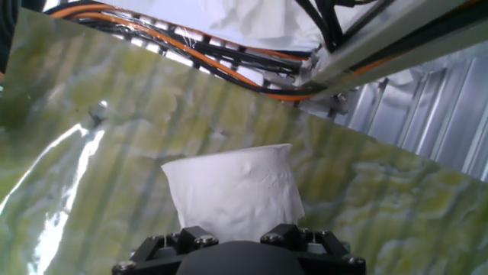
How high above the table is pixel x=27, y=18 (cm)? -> 1.5
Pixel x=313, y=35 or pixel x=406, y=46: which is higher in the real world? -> pixel x=406, y=46
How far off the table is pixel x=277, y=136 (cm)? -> 0.0
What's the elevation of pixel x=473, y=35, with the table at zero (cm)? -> 25.0
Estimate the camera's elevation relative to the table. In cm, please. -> 37.7
